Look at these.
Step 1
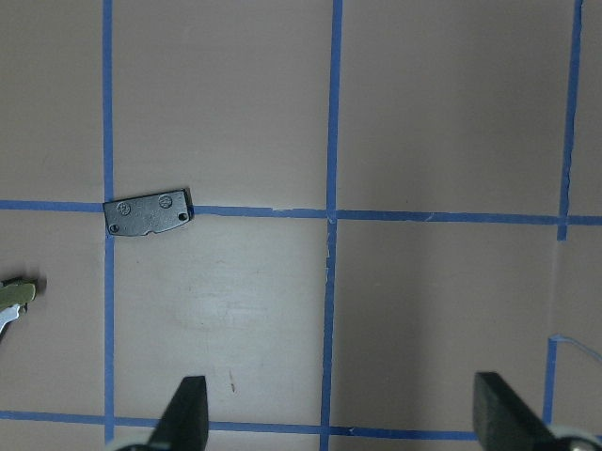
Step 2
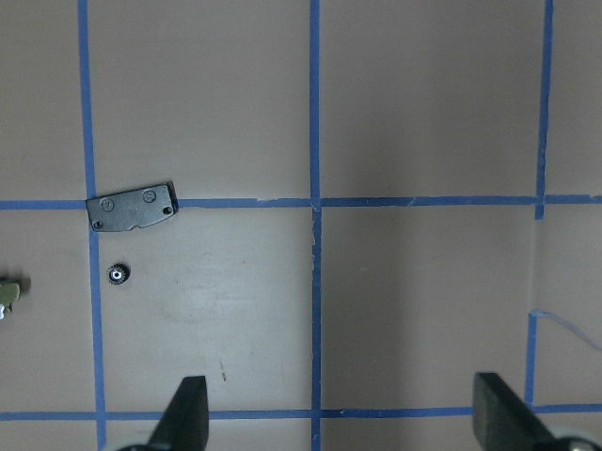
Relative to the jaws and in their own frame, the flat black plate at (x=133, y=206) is 7.6 inches left, 1.8 inches up and 11.9 inches forward.
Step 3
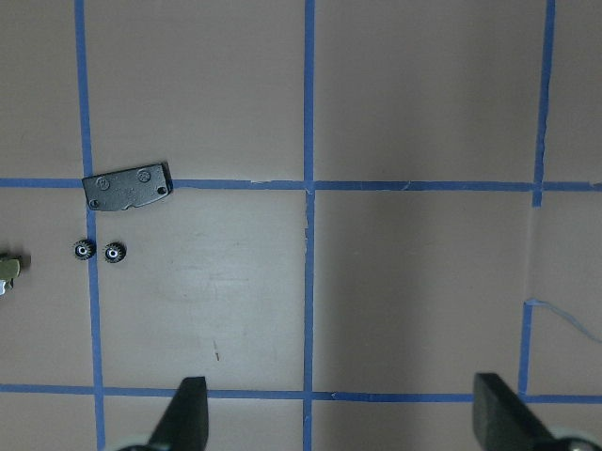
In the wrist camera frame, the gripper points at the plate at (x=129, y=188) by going up.
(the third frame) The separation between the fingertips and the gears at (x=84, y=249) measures 16.0 inches.
